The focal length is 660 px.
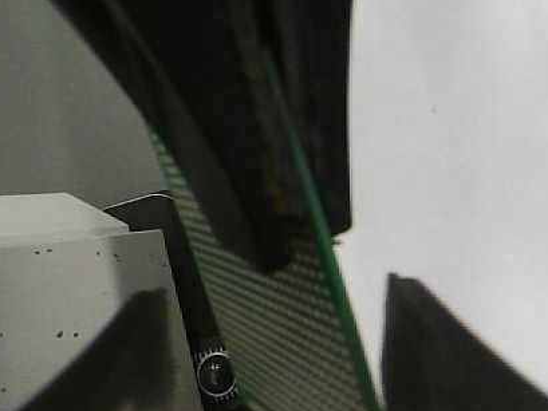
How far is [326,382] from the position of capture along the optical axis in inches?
3.27

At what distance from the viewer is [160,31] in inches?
2.96

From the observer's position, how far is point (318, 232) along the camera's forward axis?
3.78 inches

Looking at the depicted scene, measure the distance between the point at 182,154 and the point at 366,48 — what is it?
17.6cm

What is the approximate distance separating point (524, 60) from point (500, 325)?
99 millimetres

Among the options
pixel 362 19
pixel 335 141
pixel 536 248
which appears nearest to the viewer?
pixel 335 141

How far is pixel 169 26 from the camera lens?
75 millimetres

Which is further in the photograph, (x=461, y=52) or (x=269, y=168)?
(x=461, y=52)

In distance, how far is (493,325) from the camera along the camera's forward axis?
9.26 inches

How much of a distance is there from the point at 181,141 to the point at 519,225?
0.177m

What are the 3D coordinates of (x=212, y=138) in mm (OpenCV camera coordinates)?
(-8, -9, 85)

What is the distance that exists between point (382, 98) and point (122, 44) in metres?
0.173

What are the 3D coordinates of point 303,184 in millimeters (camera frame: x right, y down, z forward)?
(4, -3, 93)

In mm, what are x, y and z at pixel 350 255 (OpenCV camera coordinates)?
(28, 18, 245)

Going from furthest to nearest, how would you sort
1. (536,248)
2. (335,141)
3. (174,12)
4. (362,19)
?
(362,19), (536,248), (335,141), (174,12)

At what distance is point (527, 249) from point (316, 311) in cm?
16.2

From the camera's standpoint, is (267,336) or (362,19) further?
(362,19)

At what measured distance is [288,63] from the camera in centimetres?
8.9

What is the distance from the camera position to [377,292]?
0.241m

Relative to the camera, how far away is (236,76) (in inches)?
3.19

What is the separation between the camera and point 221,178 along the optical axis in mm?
91

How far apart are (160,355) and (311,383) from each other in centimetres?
4.2

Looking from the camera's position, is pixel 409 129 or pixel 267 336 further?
pixel 409 129
